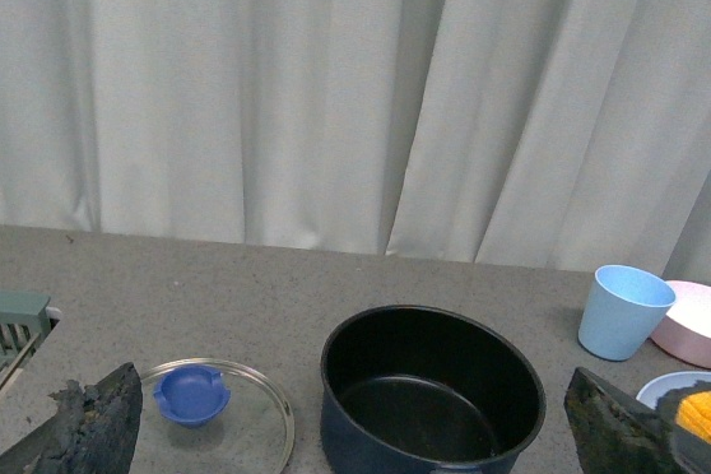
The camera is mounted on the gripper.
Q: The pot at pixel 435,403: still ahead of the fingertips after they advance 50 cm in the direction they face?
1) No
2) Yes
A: 1) No
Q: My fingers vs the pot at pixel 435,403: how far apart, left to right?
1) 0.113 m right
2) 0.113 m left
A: 1) 0.113 m right
